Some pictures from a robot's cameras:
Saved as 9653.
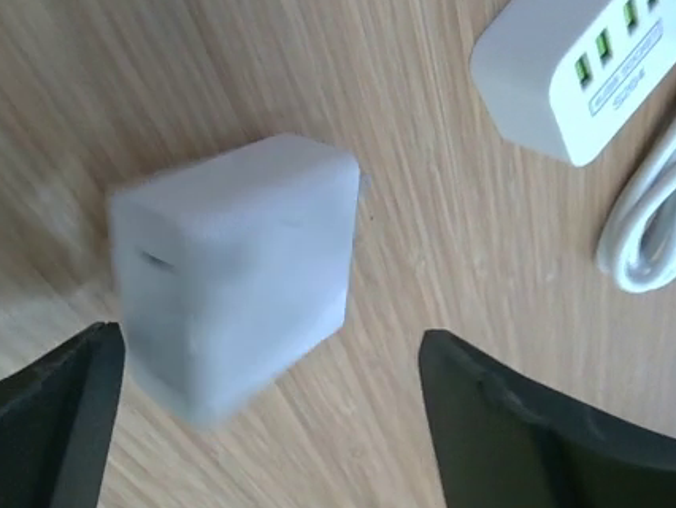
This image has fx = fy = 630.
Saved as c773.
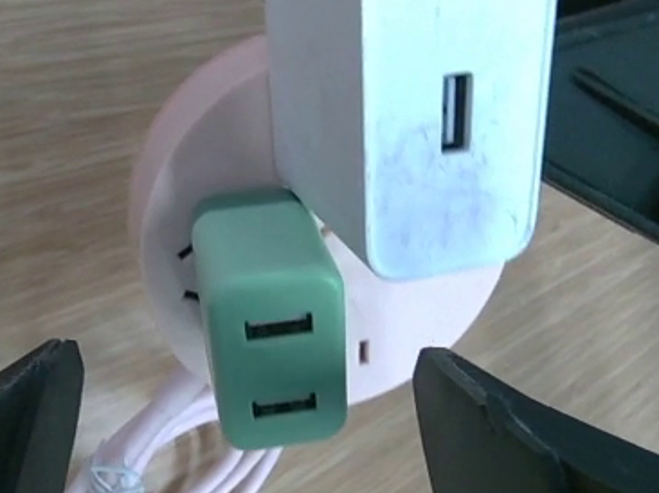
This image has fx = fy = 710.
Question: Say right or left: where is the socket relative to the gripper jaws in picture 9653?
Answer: right

